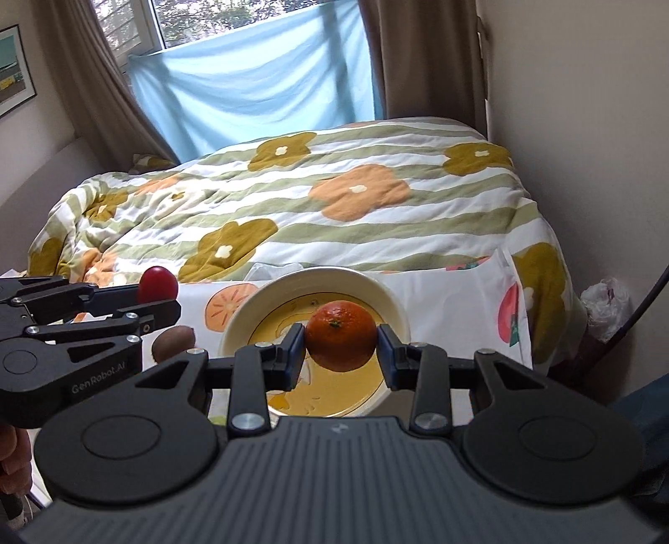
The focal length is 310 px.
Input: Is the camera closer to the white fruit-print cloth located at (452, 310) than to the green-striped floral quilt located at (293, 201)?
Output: Yes.
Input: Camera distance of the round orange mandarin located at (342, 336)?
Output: ~124mm.
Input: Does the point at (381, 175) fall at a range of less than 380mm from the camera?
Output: No.
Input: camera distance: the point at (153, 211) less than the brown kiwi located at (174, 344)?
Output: No.
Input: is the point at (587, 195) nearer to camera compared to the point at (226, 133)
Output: Yes.
